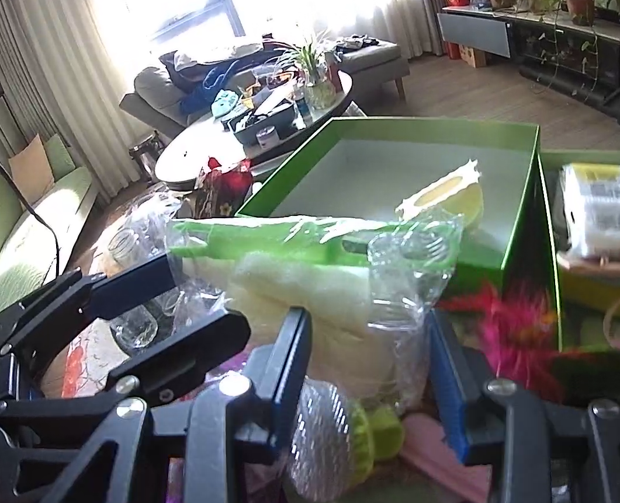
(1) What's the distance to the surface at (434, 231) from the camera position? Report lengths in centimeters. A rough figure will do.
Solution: 11
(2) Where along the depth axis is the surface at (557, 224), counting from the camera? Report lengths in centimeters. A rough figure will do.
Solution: 23
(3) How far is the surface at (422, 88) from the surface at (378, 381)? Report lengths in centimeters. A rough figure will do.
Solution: 203
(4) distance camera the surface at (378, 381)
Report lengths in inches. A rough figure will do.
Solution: 4
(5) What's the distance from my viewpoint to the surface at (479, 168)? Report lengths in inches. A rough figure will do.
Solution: 14
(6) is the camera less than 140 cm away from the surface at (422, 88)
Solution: no
